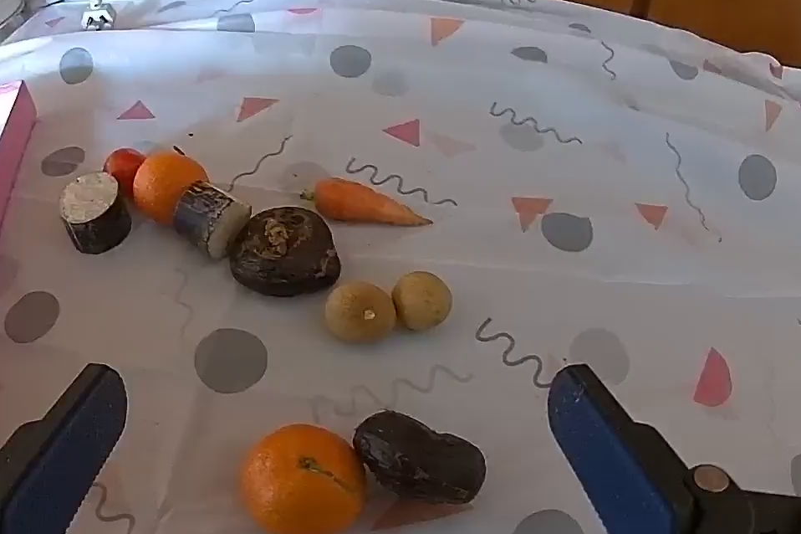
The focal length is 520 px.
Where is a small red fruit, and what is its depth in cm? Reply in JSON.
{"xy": [121, 164], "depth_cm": 26.1}
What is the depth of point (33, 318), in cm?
21.4
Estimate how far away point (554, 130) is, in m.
0.330
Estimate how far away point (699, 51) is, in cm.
40.7
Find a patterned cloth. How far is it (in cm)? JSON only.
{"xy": [665, 209], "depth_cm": 27.4}
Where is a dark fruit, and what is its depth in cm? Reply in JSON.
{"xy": [419, 463], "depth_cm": 14.5}
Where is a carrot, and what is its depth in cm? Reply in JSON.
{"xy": [339, 198], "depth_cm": 26.1}
